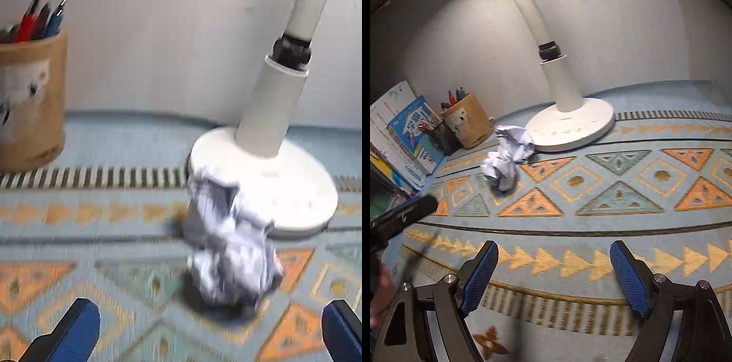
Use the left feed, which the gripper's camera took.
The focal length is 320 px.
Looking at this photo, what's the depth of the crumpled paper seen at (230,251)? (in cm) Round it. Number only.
19
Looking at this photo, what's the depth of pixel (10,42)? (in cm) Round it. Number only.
22
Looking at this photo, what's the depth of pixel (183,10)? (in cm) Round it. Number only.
30
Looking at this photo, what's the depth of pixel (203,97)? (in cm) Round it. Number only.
37
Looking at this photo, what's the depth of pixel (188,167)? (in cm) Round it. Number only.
31
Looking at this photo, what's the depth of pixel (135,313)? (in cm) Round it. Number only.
20
